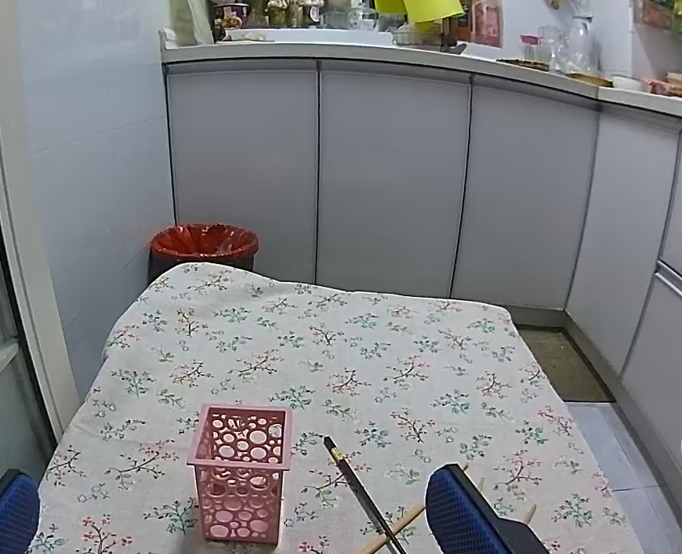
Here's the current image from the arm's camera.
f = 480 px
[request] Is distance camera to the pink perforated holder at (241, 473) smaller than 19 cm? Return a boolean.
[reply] false
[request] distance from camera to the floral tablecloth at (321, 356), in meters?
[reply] Estimated at 0.650 m.
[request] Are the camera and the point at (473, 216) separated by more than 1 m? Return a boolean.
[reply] true
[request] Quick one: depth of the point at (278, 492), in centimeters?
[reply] Somewhere near 33.9 cm.
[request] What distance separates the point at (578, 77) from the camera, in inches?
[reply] It's 53.5 in away.
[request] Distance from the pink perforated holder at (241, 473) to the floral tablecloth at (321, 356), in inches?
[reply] approx 12.8 in
